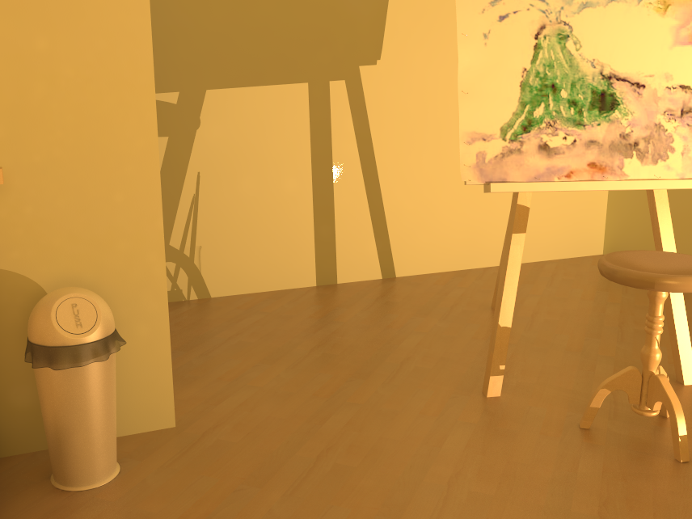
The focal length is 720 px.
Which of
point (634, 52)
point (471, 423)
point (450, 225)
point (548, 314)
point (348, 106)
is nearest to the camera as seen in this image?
point (471, 423)

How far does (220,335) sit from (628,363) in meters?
1.69

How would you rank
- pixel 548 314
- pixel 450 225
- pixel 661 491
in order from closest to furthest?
1. pixel 661 491
2. pixel 548 314
3. pixel 450 225

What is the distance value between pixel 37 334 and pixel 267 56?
2141 mm

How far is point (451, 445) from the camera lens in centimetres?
216

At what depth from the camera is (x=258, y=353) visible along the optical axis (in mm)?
2910

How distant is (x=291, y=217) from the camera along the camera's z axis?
148 inches

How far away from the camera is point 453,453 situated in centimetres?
211

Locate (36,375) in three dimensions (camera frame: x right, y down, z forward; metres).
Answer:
(-0.80, 0.30, 1.86)

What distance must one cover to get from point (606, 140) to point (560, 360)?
89cm

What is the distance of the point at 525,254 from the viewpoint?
4.42 m

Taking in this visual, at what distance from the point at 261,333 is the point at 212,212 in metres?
0.78

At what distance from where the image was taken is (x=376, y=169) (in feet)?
12.8

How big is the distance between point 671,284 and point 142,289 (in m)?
1.51

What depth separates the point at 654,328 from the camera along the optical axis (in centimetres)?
213

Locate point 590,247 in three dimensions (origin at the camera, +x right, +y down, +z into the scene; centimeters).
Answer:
(158, -8, 462)

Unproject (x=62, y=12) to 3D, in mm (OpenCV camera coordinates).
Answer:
(-750, -654, 1906)

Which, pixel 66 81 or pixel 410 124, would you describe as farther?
pixel 410 124

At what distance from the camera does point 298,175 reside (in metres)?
3.74

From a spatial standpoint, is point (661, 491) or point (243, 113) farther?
point (243, 113)

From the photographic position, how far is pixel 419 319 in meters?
3.34

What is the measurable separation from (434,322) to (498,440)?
1.14 metres

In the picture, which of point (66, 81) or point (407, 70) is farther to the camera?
point (407, 70)
